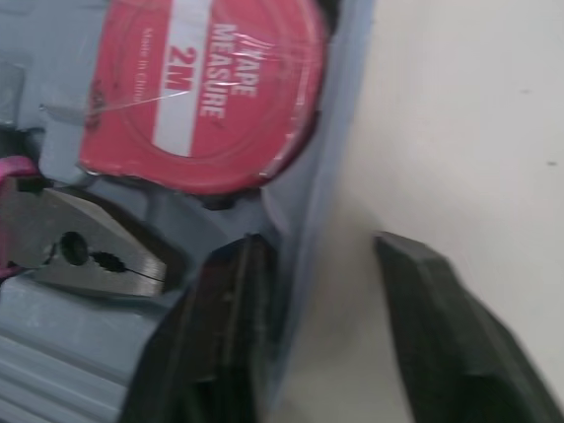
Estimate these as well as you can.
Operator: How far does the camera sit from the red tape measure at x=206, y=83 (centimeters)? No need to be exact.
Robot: 8 cm
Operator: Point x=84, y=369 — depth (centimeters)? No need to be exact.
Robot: 10 cm
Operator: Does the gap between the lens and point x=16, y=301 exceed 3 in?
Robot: Yes
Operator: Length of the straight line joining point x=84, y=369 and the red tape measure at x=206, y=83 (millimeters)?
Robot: 81 mm
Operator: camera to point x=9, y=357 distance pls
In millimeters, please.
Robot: 109 mm
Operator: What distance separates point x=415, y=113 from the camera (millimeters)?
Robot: 92 mm
